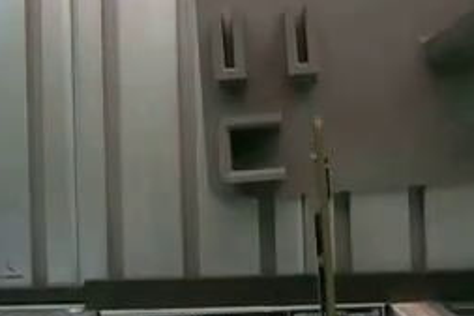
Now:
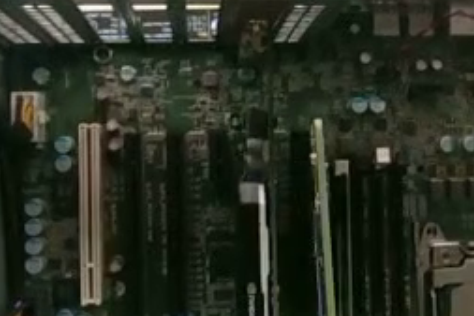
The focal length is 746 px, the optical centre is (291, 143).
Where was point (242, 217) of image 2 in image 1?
out of view
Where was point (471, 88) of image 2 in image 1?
out of view
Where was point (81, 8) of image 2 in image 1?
out of view
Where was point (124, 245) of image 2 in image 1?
out of view
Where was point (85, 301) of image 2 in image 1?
out of view
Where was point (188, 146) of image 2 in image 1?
out of view
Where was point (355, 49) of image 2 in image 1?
out of view
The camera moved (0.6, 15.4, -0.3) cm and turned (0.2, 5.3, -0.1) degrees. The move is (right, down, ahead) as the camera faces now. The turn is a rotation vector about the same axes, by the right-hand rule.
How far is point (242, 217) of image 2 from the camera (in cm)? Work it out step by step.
Same point in image 1: out of view, so can't triangulate
Estimated depth ≈ 30.3 cm
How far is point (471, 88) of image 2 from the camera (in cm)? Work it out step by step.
Same point in image 1: out of view, so can't triangulate
Estimated depth ≈ 38.7 cm
